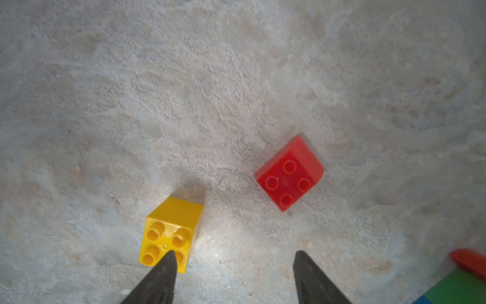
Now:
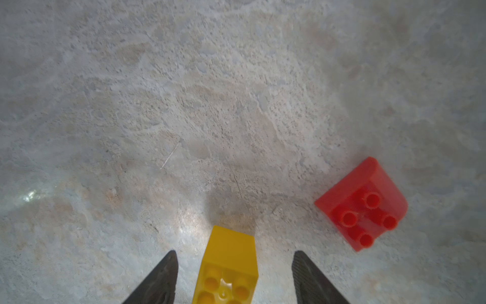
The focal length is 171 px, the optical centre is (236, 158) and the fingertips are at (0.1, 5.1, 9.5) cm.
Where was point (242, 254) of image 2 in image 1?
[186, 215]
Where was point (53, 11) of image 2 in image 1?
[12, 2]
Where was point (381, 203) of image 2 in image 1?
[297, 169]
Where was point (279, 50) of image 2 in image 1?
[219, 42]
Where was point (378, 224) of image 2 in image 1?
[295, 187]
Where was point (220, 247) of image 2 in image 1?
[165, 209]
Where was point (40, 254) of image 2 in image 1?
[10, 228]
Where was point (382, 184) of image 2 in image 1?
[302, 155]
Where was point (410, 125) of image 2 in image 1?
[329, 107]
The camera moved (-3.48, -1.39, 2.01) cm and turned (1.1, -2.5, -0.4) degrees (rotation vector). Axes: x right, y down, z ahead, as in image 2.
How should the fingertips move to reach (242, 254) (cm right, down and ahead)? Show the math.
Match in image 1: (186, 215)
Lens distortion: small
Without the rotation = (186, 215) rotated by (-1.1, 2.5, 0.4) degrees = (193, 218)
Shift in x = 193 - 242 = -49 px
Pixels from centre = 193 - 236 = -43 px
Depth = (focal length * move right - pixels from centre * move ahead) / shift = (171 * (-3.48) - (-43) * 2.01) / (-49) = (-595.08 - (-86.43)) / (-49) = -508.65 / (-49) = 10.4 cm
Right of the camera ~ 0.3 cm
Down from the camera ~ 5.4 cm
Offset = (right, down, depth) - fingertips = (0.3, 5.4, 10.4) - (0.1, 5.1, 9.5) = (0.2, 0.3, 0.9) cm
Between the fingers? maybe
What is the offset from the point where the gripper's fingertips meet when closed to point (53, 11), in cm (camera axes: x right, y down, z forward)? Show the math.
Match in image 1: (12, 2)
Lens distortion: small
Without the rotation = (12, 2) rotated by (-1.1, 2.5, 0.4) degrees = (36, 14)
Shift in x = 36 - 53 = -17 px
Pixels from centre = 36 - 236 = -200 px
Depth = (focal length * move right - pixels from centre * move ahead) / shift = (171 * (-3.48) - (-200) * 2.01) / (-17) = (-595.08 - (-402)) / (-17) = -193.08 / (-17) = 11.4 cm
Right of the camera ~ -12.3 cm
Down from the camera ~ -9.2 cm
Offset = (right, down, depth) - fingertips = (-12.3, -9.2, 11.4) - (0.1, 5.1, 9.5) = (-12.4, -14.3, 1.9) cm
Between the fingers? no
